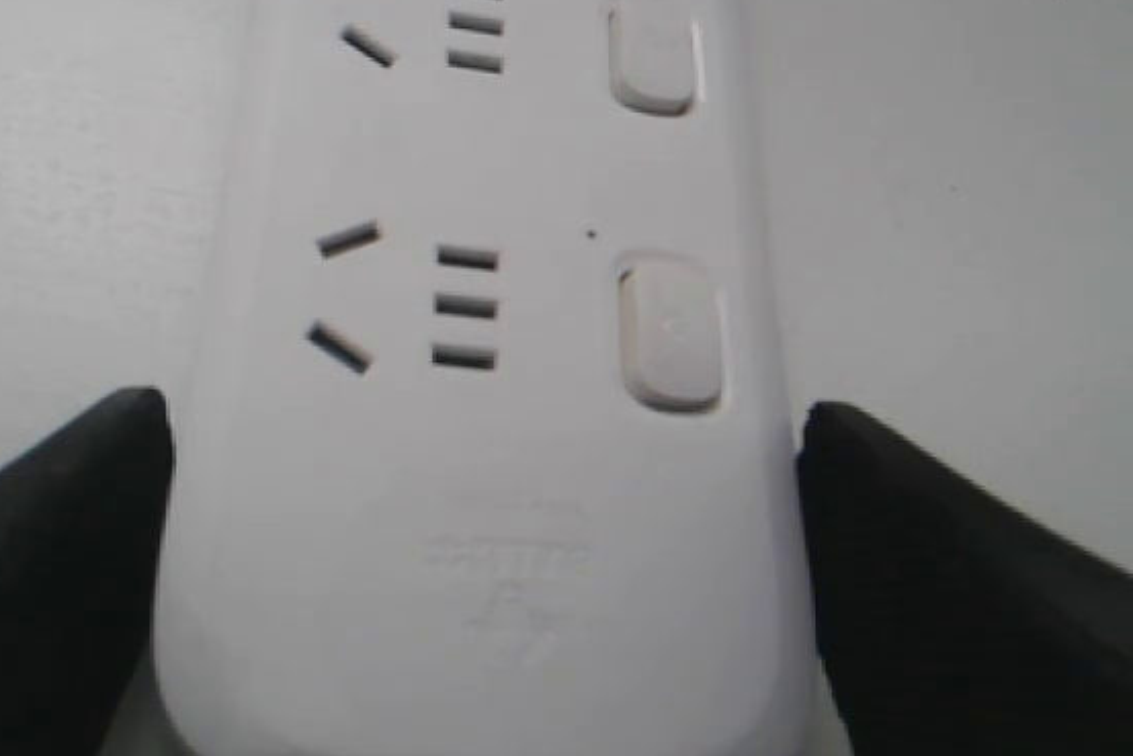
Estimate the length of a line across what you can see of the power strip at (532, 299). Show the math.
True size ≈ 6.0 cm
Edges: (214, 299), (771, 299)
Apparent size = 771 − 214 = 557 px
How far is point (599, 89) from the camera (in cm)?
11.7
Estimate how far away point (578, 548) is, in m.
0.092
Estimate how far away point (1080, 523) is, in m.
0.146
